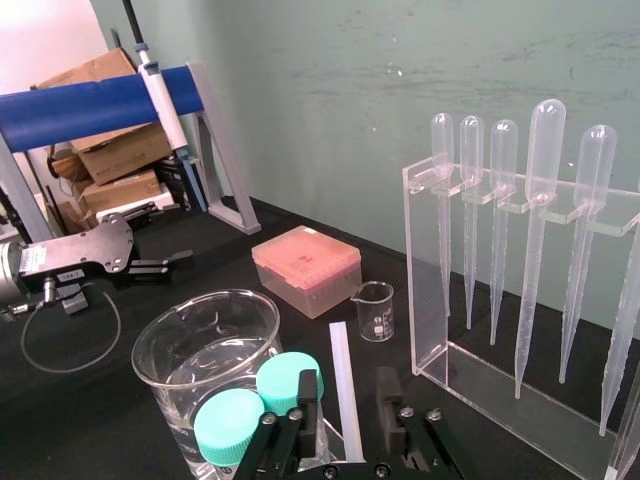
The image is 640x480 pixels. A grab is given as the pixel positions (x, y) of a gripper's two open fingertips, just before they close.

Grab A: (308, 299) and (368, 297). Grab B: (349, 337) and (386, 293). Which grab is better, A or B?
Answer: B

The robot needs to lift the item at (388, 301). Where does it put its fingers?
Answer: [[343, 319], [405, 313]]

